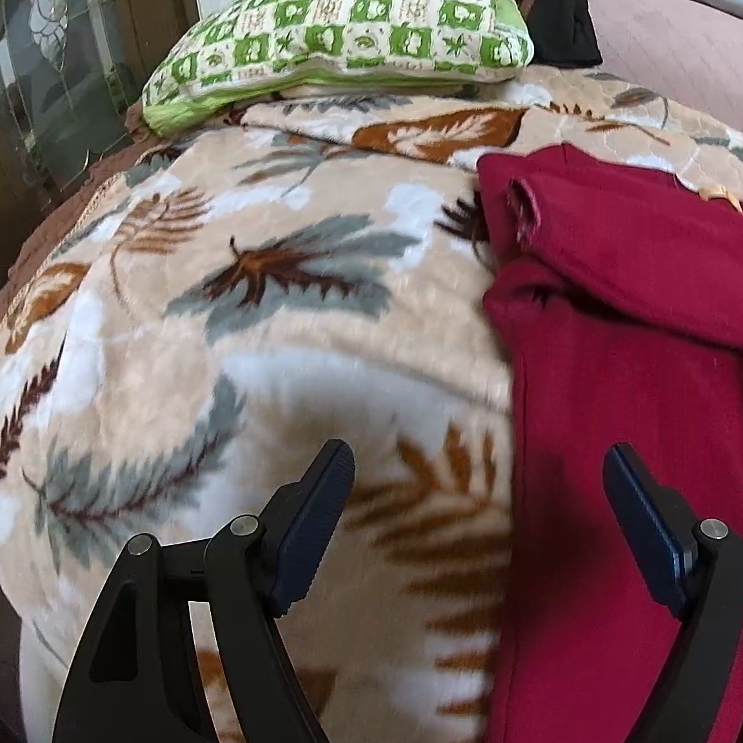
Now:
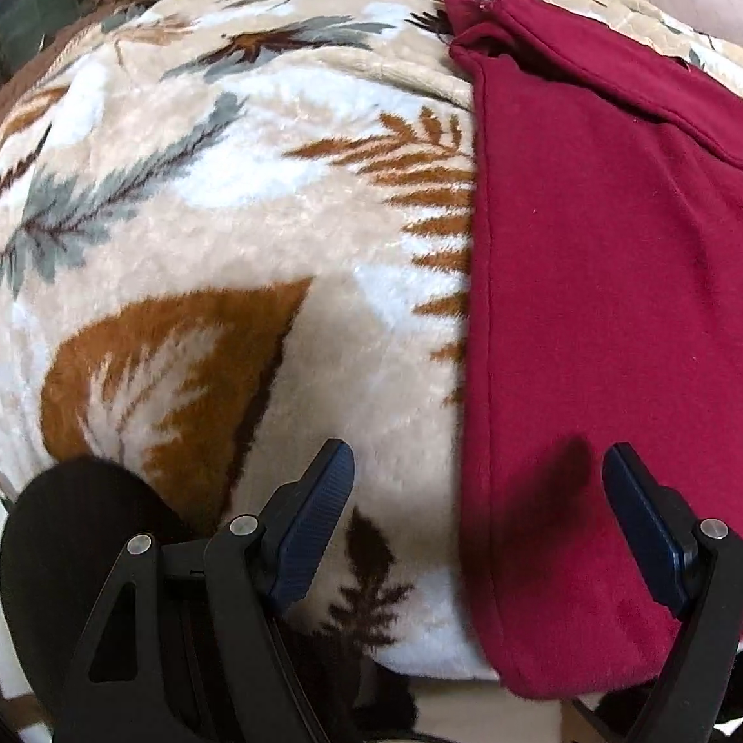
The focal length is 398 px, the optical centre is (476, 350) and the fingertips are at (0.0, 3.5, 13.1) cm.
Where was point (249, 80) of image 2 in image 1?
[248, 359]
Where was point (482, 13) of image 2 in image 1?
[521, 249]
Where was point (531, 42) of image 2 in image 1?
[585, 286]
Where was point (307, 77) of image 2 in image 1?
[308, 368]
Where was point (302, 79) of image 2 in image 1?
[302, 373]
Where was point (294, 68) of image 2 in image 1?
[293, 350]
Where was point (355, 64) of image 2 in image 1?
[365, 344]
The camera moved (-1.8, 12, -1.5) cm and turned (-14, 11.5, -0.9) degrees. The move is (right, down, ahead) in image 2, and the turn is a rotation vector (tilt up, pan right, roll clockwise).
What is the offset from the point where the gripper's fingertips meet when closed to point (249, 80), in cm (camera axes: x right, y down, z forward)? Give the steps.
Same point in image 1: (248, 359)
Lens distortion: too large to triangulate
Depth: about 16.5 cm
Right of the camera: about -13.4 cm
Down from the camera: about -16.0 cm
From the fingertips = (right, down, depth) - fingertips = (-13.4, -16.0, 16.5) - (0.0, 3.5, 13.1) = (-13.4, -19.5, 3.4) cm
Between the fingers? no
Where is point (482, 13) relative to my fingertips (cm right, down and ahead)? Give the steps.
Same point in image 1: (521, 249)
Lens distortion: too large to triangulate
Depth: about 18.8 cm
Right of the camera: about 0.3 cm
Down from the camera: about -21.7 cm
From the fingertips = (right, down, depth) - fingertips = (0.3, -21.7, 18.8) - (0.0, 3.5, 13.1) = (0.3, -25.2, 5.7) cm
Between the fingers? no
